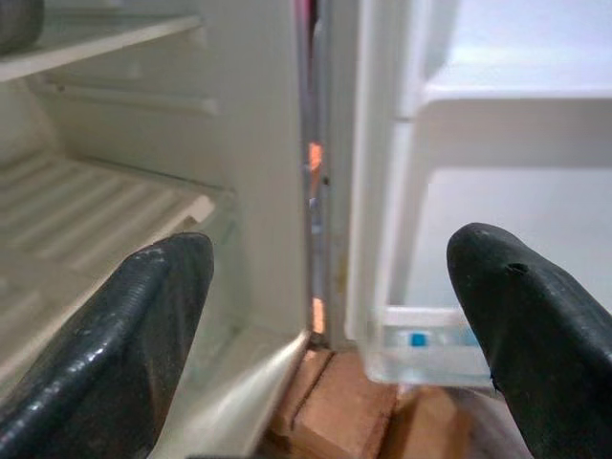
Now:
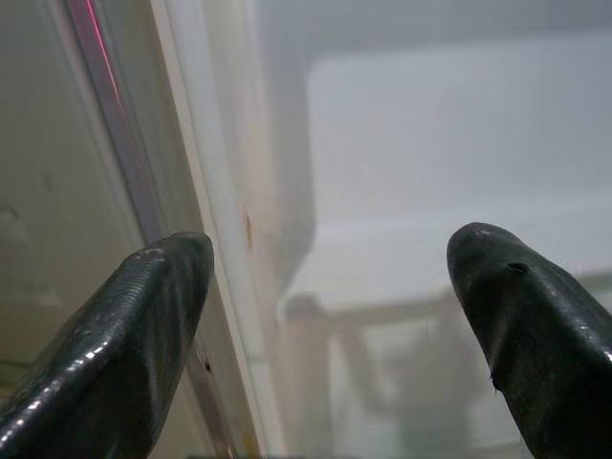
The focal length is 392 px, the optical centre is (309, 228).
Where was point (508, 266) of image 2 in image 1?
on the gripper
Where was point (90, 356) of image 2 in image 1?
on the gripper
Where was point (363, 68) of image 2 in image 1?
out of view
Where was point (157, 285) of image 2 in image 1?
on the gripper
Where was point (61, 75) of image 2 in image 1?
out of view
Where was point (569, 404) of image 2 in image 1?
on the gripper
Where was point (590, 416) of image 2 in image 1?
on the gripper
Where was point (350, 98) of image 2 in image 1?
out of view
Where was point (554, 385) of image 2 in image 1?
on the gripper
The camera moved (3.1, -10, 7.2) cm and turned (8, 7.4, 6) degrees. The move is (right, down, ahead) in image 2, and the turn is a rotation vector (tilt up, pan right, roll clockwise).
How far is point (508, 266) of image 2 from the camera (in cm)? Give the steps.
Match in image 1: it moves with the camera, so can't triangulate
Depth ≈ 7.4 cm
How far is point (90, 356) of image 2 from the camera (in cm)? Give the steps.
Match in image 1: it moves with the camera, so can't triangulate
Depth ≈ 5.6 cm
